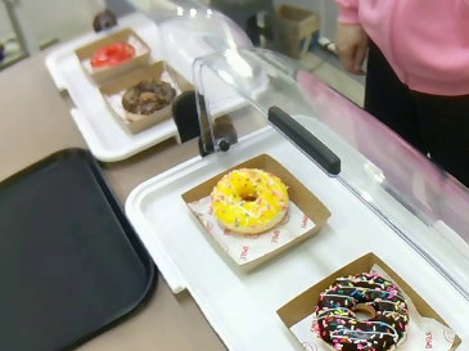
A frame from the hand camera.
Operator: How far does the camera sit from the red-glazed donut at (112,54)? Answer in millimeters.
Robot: about 816 mm
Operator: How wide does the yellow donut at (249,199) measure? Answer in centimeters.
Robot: about 8.9 cm
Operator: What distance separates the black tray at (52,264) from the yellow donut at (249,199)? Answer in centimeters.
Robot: about 27.0 cm
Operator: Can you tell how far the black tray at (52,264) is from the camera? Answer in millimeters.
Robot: about 546 mm
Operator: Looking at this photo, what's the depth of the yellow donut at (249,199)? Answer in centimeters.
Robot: about 55.5 cm
